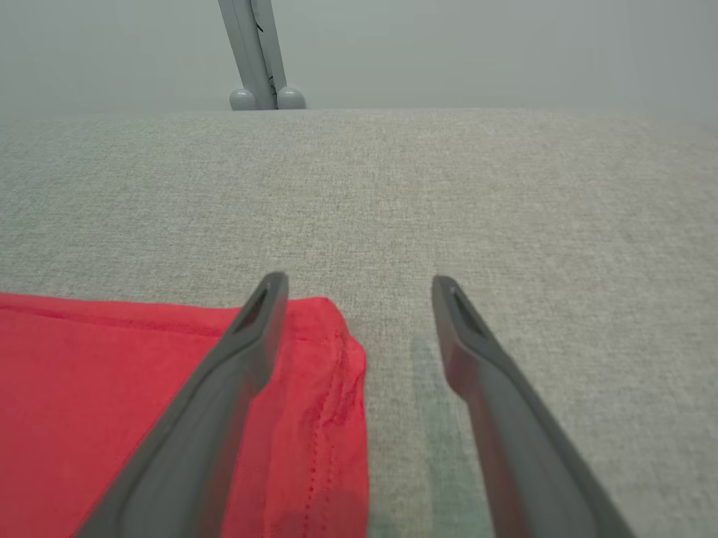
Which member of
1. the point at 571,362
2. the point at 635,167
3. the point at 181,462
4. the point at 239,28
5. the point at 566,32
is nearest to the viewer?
the point at 181,462

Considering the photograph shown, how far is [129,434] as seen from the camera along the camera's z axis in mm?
115

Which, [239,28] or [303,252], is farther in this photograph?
[239,28]

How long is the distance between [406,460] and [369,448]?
12mm

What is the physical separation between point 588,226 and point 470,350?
124 millimetres

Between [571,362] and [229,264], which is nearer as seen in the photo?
[571,362]

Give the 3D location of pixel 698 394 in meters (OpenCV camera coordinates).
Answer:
(0.114, 0.042, 0.117)

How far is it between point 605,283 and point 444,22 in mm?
401

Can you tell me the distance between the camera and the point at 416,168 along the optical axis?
7.66 inches

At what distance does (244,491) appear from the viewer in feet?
0.34

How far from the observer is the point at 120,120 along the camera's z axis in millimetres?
240

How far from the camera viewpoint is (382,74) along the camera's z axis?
47.2cm

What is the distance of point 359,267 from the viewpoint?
0.496 ft

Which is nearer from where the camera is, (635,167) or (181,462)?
(181,462)

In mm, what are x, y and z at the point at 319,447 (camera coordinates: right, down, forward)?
(-12, 54, 109)

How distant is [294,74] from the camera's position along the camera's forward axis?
0.48m

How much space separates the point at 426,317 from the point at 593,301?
0.07 m

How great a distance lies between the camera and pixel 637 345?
0.420ft

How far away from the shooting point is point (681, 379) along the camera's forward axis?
0.394 ft

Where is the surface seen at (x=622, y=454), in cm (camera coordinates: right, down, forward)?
(8.0, 5.6, 10.7)

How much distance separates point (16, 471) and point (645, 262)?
240mm

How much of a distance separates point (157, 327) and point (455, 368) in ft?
0.37

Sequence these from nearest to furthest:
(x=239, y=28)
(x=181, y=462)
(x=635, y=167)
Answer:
(x=181, y=462) < (x=635, y=167) < (x=239, y=28)
